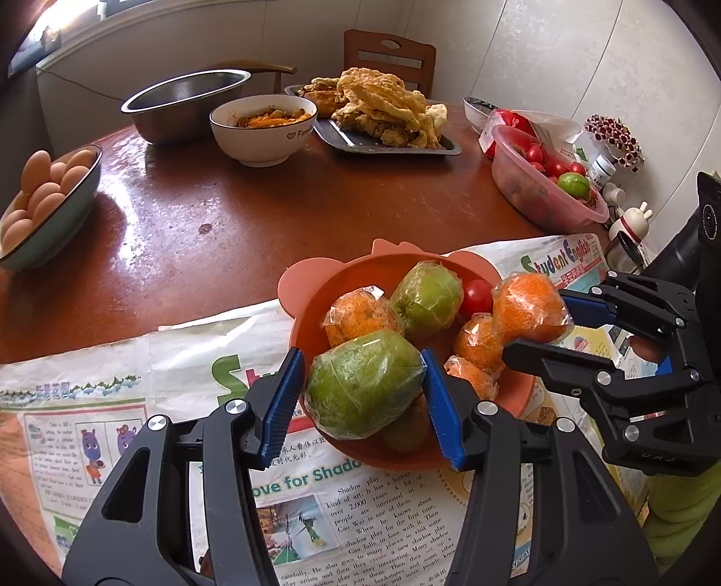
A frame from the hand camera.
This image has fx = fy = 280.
1. camera to the orange bowl at (x=306, y=319) distance pls
Tell me briefly.
Close to 14.4 cm.
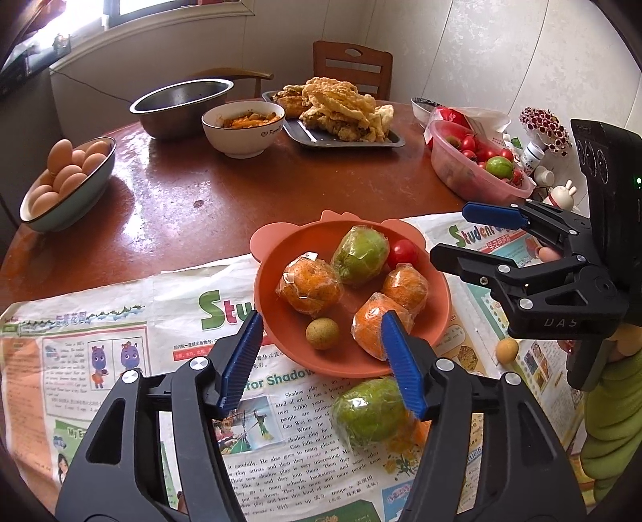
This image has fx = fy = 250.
2. camera to the plate at (x=281, y=257) distance pls
Tell me briefly.
Close to 19.1 cm.
